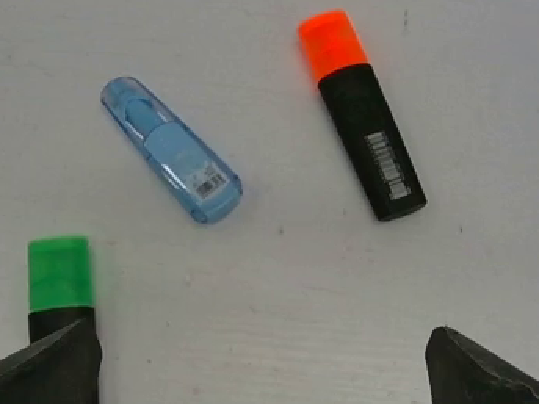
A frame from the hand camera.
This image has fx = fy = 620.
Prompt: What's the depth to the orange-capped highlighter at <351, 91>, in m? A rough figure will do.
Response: 0.28 meters

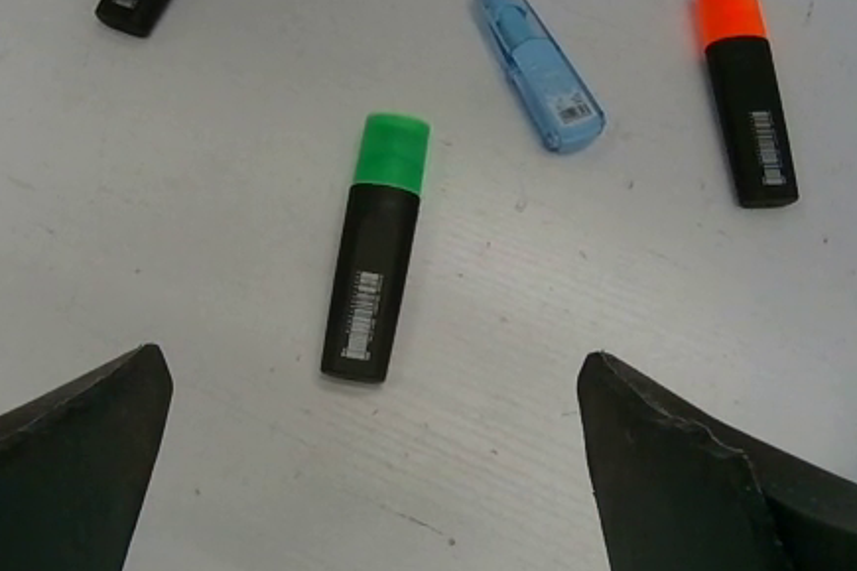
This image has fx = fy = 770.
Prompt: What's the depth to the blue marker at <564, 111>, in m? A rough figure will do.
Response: 0.31 meters

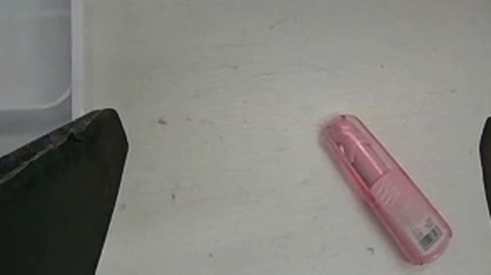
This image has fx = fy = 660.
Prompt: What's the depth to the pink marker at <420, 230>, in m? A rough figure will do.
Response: 0.32 meters

